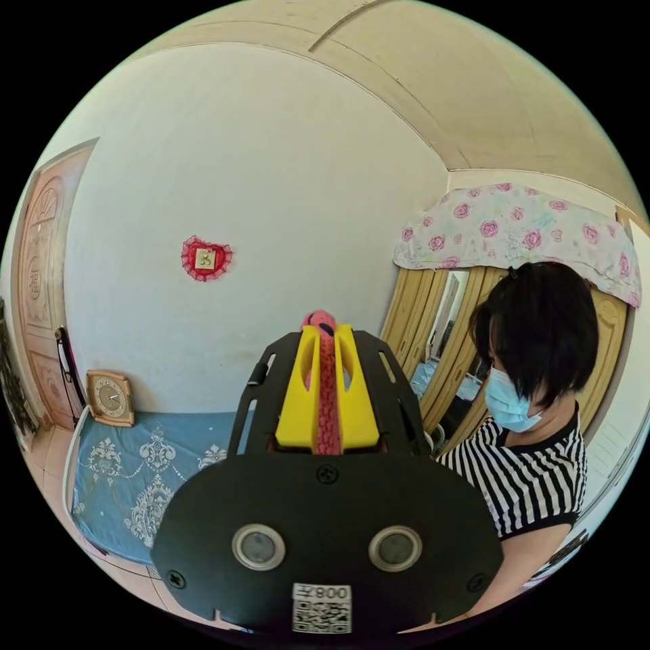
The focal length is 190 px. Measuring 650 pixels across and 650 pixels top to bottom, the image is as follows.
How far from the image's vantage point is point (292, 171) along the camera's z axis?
0.816m

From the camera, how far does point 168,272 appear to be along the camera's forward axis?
0.732 metres

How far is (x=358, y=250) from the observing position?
1.216 metres

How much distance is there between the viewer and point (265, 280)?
3.318 feet

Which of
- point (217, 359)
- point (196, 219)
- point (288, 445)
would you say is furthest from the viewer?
point (217, 359)

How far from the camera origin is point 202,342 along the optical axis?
94.5 cm

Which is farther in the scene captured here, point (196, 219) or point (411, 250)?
point (411, 250)

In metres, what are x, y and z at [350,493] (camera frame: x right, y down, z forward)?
(0.007, 0.046, 0.042)

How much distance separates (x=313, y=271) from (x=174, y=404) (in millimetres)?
1262

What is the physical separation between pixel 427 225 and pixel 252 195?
118.2 centimetres

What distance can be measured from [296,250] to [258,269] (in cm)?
23.7

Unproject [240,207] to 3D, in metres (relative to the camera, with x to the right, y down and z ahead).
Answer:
(-0.444, -0.632, 0.793)

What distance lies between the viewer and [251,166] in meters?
0.717

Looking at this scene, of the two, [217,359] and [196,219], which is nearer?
[196,219]

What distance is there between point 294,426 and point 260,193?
1109mm

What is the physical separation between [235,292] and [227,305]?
0.079 metres

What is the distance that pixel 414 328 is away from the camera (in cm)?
133.0

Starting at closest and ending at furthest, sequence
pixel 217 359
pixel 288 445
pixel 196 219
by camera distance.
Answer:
1. pixel 288 445
2. pixel 196 219
3. pixel 217 359

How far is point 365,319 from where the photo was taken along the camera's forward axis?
4.978 ft

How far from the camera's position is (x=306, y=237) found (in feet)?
3.349

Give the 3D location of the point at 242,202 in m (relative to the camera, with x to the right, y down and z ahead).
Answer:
(-0.437, -0.656, 0.784)

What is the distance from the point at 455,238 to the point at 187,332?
173.7cm
